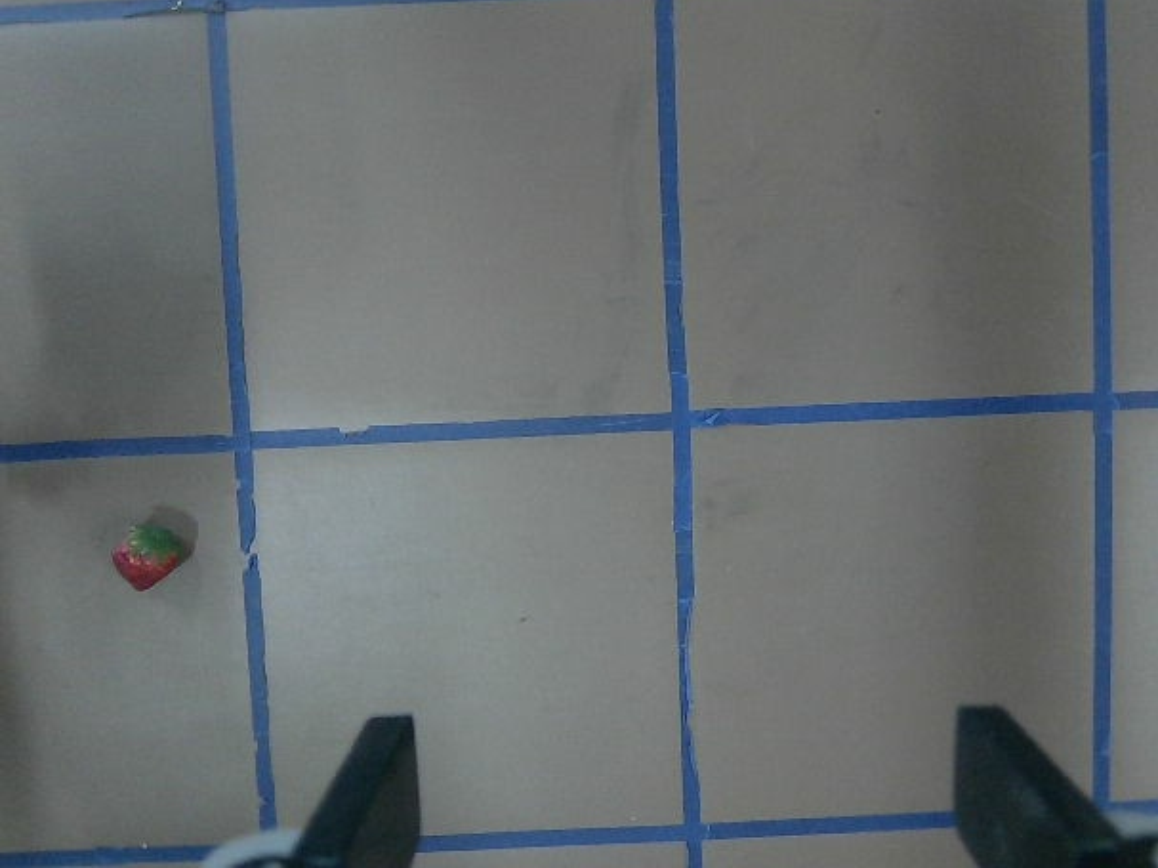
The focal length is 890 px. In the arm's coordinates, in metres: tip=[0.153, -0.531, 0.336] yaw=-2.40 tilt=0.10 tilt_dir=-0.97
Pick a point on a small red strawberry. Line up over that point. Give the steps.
Small red strawberry: pixel (149, 554)
Spot straight below the gripper: (633, 514)
Gap right in the image ≈ -0.257 m
Gap up in the image ≈ -0.011 m
Image right, in the arm's axes = (cos(yaw), sin(yaw)) = (cos(-2.40), sin(-2.40)) = (-0.737, -0.675)
Image up, in the arm's axes = (-sin(yaw), cos(yaw)) = (0.675, -0.737)
Move = gap right * image right + gap up * image up = -0.257 * (-0.737, -0.675) + (-0.011) * (0.675, -0.737) = (0.182, 0.182) m
New position = tip + move = (0.153, -0.531) + (0.182, 0.182) = (0.335, -0.349) m
Length of the move = sqrt(0.182^2 + 0.182^2) = 0.257 m
Lined up to begin with (within 0.02 m)? 0.257 >= 0.02, so no
